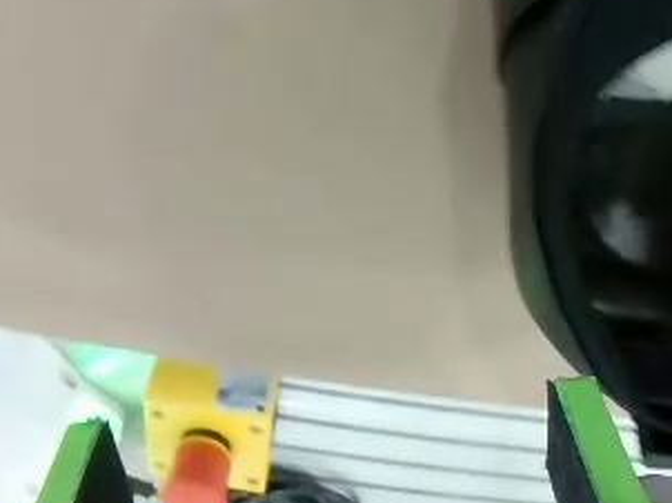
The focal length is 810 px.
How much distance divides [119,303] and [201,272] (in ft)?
0.122

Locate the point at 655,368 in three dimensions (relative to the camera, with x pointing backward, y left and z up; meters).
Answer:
(-0.183, -0.077, -0.029)

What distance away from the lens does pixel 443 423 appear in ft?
1.680

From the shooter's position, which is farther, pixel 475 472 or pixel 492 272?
pixel 475 472

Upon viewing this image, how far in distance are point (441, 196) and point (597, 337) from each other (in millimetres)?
85

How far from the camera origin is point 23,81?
0.234 meters

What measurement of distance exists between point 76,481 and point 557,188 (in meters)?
0.100

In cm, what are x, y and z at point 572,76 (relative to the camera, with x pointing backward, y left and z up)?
(-13.3, -4.1, 3.0)

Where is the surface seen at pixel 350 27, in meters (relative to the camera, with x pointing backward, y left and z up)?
(-0.217, -0.004, 0.062)

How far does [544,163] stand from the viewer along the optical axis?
0.486 feet

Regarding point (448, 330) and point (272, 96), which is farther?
point (448, 330)

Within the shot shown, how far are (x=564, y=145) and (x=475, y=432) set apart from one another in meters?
0.400

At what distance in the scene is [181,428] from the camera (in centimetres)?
44.8

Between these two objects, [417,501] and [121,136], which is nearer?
[121,136]

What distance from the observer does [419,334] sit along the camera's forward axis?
284 millimetres

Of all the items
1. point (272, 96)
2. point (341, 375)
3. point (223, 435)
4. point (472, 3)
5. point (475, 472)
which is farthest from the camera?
point (475, 472)

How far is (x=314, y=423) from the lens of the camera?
1.712ft

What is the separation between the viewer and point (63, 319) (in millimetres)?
295

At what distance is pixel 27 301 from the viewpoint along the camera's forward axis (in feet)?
0.955

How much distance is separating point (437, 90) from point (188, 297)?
0.381ft

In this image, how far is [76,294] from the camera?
0.286 metres

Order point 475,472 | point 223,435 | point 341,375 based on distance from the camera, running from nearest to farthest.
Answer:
point 341,375 → point 223,435 → point 475,472

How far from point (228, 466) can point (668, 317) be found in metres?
0.314
